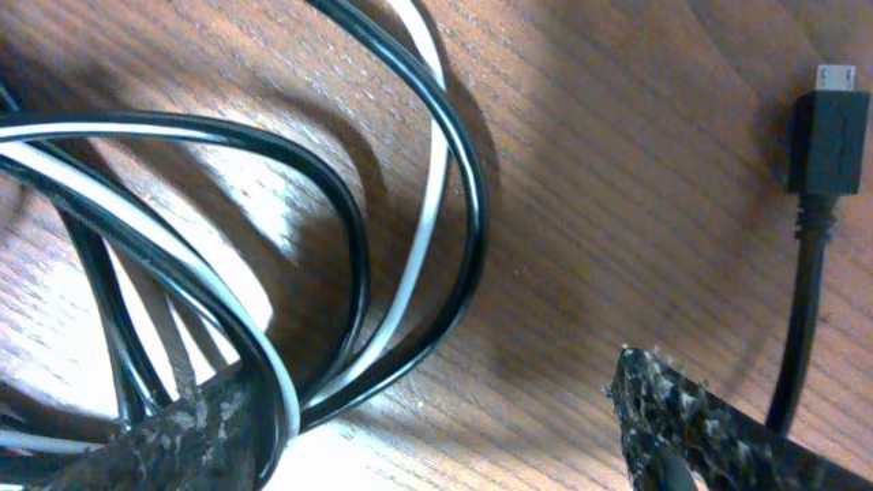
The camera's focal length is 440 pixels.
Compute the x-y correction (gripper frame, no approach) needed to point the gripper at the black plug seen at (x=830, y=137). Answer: Right 8.3 cm, then up 5.3 cm.
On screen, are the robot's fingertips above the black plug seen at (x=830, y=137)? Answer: No.
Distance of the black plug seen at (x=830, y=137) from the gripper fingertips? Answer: 10.1 cm.
